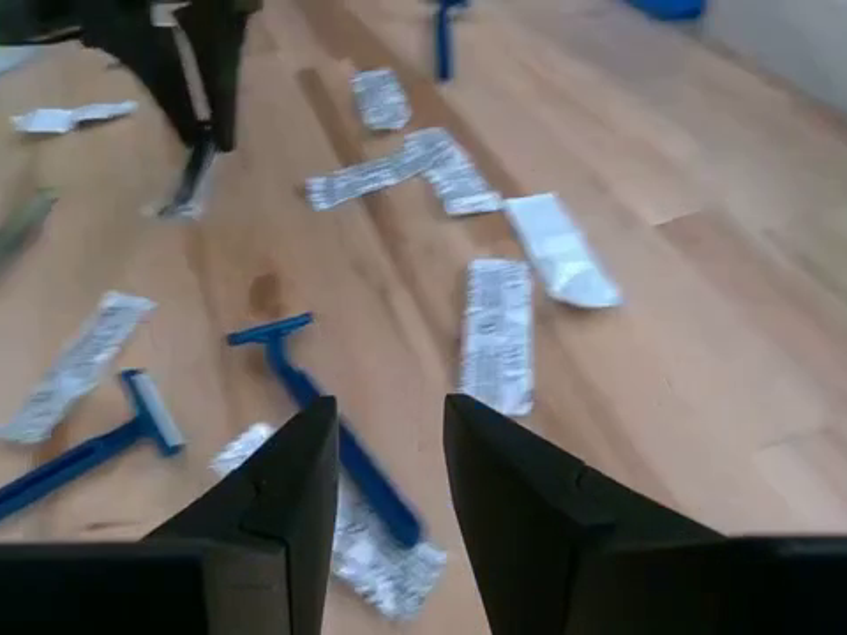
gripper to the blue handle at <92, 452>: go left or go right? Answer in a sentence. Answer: The blue handle at <92, 452> is positioned to the gripper's left.
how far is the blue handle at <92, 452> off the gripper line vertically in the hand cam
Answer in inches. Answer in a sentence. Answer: The up/down move of the end effector in its own frame that lines it up with the blue handle at <92, 452> is 3.1 inches down.
